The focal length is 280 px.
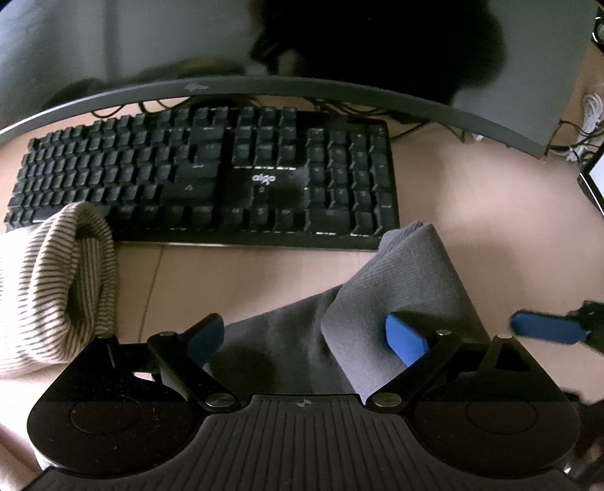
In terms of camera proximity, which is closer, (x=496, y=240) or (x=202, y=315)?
(x=202, y=315)

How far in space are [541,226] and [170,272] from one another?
0.441 meters

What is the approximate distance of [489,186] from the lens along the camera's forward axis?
0.304 m

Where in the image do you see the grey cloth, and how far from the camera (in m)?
(399, 275), 0.143 m

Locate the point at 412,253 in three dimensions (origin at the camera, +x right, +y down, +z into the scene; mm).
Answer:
(58, 3, 141)

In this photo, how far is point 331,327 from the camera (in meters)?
0.161

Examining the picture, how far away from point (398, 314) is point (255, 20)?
0.217m

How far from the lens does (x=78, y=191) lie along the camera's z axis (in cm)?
19.9

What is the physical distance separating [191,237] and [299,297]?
0.315 feet

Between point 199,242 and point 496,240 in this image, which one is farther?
point 496,240

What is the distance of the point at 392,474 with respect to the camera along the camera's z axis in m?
0.038

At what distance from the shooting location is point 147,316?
0.618ft

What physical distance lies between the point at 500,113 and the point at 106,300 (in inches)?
14.71

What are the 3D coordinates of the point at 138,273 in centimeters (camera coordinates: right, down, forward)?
(-13.6, 2.1, 20.5)

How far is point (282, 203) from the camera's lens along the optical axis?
0.220 m

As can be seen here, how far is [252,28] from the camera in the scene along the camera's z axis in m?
0.159

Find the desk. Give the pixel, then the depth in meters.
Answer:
[471, 196], 0.288 meters

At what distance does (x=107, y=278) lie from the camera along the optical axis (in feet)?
0.616

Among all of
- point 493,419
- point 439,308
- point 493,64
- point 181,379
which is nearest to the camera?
point 493,419
